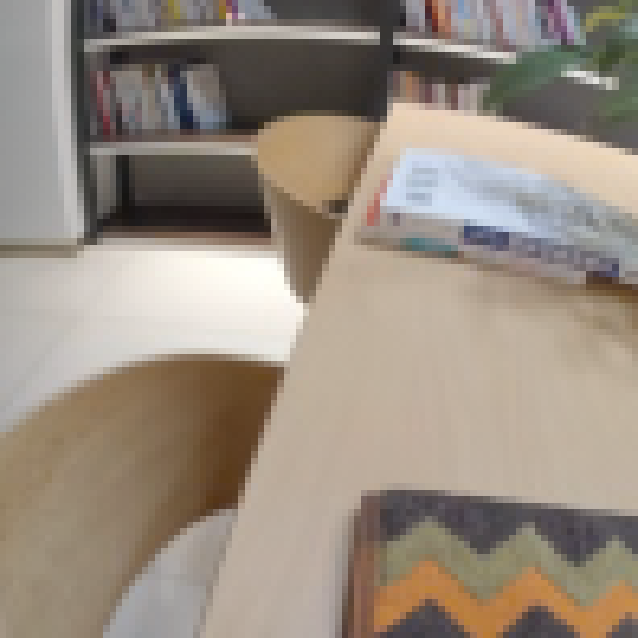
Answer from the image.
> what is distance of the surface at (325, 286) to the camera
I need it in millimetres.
392 millimetres.
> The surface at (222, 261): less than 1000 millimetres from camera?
Nope.
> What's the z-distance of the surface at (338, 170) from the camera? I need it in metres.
0.902 metres.
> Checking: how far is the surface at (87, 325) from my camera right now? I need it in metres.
1.649 metres.
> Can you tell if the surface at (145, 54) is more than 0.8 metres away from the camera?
Yep.
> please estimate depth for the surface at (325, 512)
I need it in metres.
0.237 metres.
